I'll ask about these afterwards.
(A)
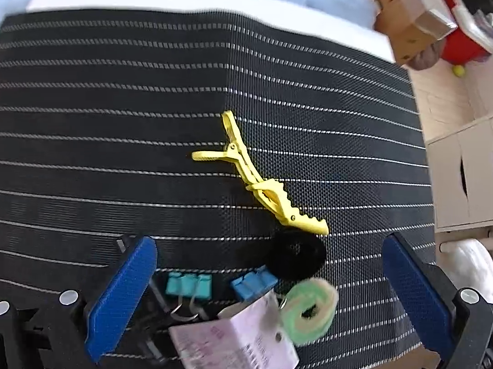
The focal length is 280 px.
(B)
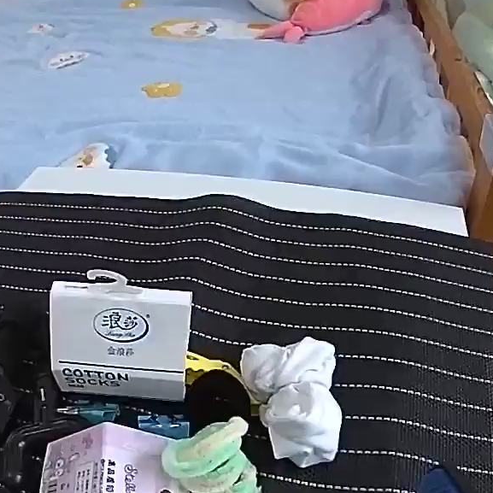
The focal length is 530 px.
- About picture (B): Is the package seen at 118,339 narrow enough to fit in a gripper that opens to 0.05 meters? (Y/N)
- N.
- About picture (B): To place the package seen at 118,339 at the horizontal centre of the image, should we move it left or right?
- Right.
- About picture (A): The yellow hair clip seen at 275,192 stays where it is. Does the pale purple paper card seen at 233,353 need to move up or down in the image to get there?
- Up.
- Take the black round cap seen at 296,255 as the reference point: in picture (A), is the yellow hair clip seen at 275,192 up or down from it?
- Up.
